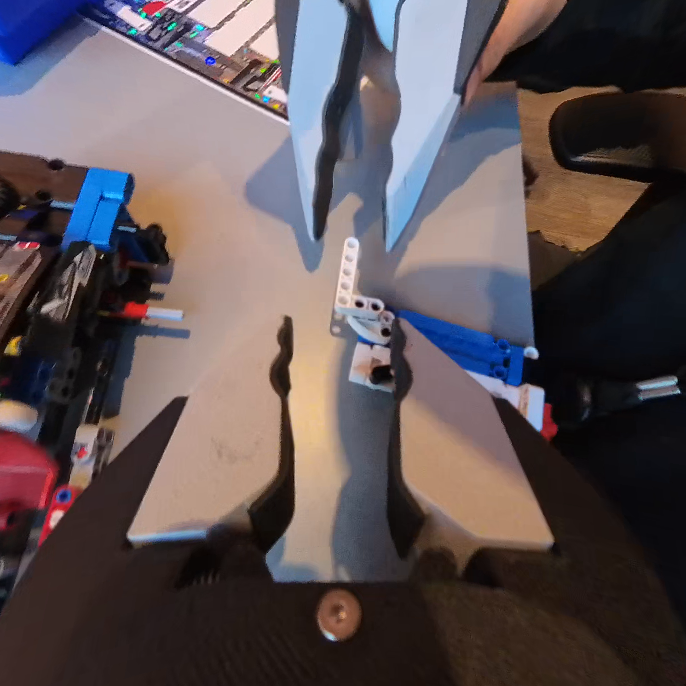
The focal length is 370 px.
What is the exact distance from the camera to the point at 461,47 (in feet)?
0.47

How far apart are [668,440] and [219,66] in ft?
1.13

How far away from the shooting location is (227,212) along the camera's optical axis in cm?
21.8

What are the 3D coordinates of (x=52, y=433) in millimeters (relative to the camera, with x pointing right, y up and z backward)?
(-124, -39, -156)

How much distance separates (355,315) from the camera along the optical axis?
0.615 feet

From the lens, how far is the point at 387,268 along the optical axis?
220 mm

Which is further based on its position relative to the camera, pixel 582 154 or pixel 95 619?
pixel 582 154

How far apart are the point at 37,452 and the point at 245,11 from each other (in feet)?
1.07

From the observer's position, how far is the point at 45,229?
14.6 centimetres

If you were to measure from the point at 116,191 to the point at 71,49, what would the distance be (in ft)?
0.57

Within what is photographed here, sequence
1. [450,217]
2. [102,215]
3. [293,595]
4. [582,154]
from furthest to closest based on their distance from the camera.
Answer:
1. [582,154]
2. [450,217]
3. [102,215]
4. [293,595]

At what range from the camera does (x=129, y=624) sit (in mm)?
47

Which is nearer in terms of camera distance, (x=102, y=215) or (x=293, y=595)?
(x=293, y=595)

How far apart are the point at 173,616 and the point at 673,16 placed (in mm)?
360

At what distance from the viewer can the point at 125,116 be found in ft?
0.76

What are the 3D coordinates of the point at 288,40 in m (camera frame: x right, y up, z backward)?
(-0.025, 0.133, -0.170)

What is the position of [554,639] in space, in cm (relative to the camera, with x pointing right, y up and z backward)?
(2.7, -3.8, -4.6)

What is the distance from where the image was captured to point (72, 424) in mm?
153

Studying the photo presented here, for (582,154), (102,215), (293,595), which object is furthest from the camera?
(582,154)

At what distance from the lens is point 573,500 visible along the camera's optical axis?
0.07 meters

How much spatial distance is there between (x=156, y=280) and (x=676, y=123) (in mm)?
430

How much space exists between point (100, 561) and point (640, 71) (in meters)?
0.38
